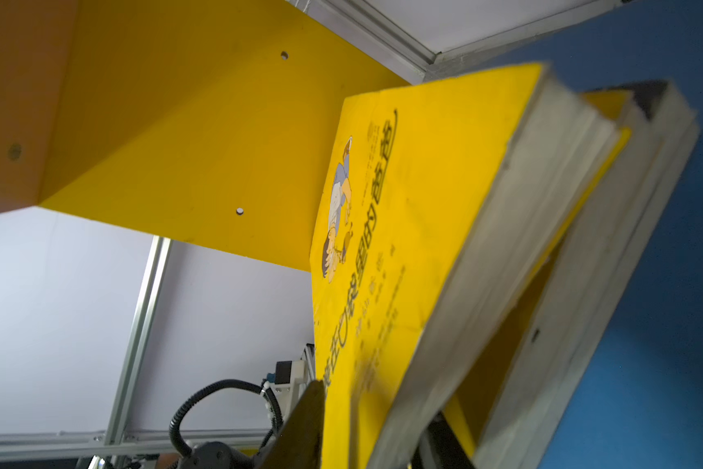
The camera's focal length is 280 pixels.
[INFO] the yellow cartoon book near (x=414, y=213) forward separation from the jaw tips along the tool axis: 0.7 cm
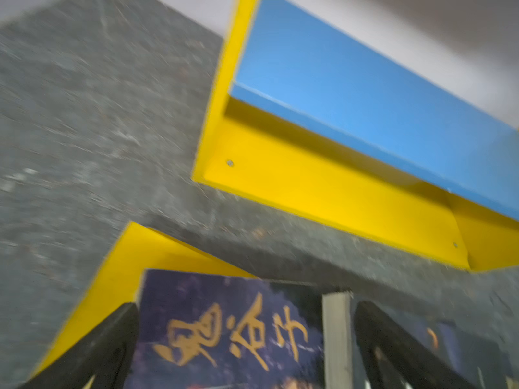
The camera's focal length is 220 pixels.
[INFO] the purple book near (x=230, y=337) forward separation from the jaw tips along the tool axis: 3.8 cm
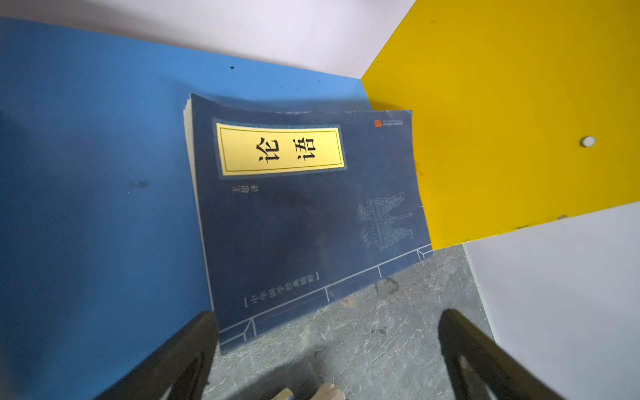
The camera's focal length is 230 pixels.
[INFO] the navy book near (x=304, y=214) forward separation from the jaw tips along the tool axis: 7.5 cm
